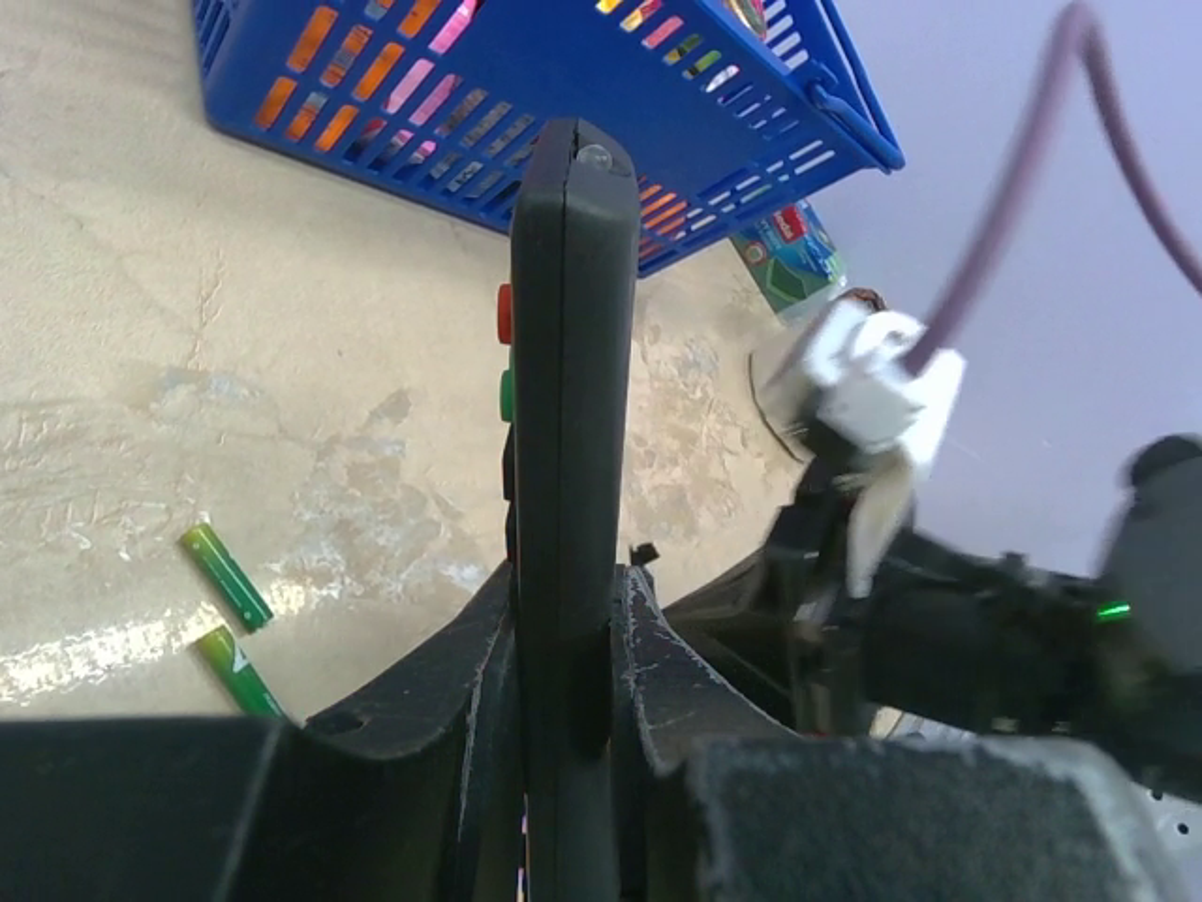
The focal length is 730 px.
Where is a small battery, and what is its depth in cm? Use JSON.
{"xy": [207, 549], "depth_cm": 26.1}
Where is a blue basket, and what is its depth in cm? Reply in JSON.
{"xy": [737, 123], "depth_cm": 40.7}
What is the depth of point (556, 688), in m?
0.104
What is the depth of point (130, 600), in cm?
24.5
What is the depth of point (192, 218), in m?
0.317
